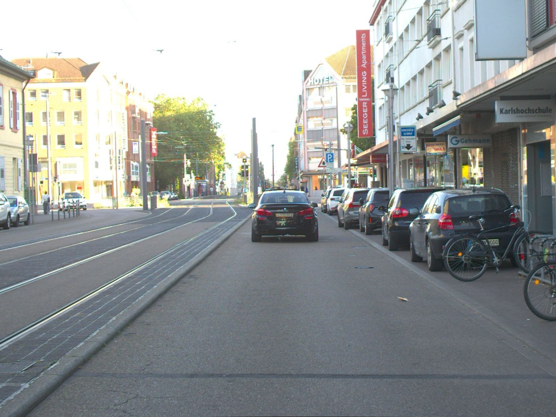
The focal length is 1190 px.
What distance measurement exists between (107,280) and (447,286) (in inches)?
220

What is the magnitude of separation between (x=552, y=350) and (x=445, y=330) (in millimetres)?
1898

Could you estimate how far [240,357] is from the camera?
1100cm

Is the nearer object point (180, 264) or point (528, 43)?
point (180, 264)

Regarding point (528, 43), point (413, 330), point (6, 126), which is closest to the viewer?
point (413, 330)

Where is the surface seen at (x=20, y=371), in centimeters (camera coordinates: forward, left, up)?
(984, 212, -133)

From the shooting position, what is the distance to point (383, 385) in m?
9.50

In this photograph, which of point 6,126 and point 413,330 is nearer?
point 413,330

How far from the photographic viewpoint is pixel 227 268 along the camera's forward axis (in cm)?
2334

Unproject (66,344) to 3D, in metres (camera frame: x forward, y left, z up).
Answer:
(11.34, 2.01, -1.28)

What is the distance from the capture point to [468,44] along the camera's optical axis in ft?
143

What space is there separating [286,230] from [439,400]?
23631 millimetres

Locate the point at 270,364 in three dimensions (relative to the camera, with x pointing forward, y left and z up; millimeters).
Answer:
(10518, 68, -1364)

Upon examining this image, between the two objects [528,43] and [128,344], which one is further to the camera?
[528,43]

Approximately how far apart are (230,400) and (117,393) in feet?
3.02

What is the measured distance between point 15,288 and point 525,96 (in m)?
13.6

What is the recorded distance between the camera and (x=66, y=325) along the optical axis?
43.0 feet

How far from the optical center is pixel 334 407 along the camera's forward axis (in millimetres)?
8433

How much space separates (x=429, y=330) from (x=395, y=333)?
0.57 m

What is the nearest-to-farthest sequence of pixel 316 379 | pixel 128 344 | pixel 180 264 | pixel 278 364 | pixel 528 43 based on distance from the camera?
pixel 316 379 → pixel 278 364 → pixel 128 344 → pixel 180 264 → pixel 528 43

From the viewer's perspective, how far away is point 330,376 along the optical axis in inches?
387

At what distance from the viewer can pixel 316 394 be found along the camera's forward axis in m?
8.95

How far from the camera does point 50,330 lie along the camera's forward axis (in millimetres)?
12729
